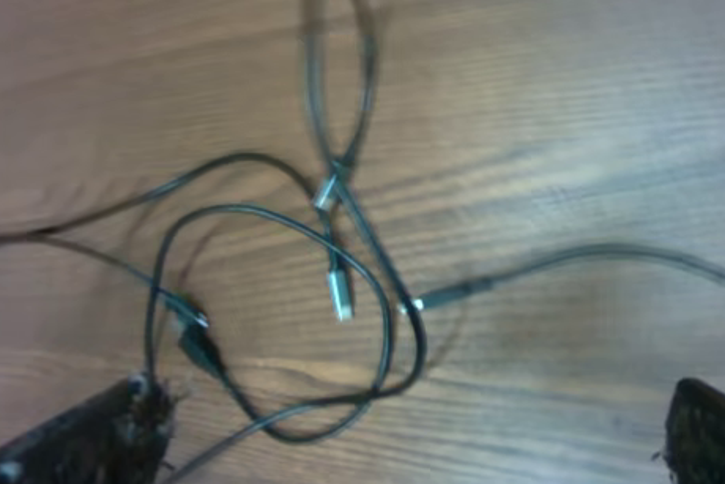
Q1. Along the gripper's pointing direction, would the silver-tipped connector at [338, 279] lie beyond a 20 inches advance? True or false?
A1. false

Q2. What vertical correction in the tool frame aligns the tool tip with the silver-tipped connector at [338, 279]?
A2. Go 88 millimeters down.

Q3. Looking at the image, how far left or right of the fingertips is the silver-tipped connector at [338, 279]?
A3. 53 millimeters to the left or so.

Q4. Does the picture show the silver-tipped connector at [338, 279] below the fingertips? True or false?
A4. False.

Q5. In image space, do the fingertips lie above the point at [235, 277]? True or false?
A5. False.

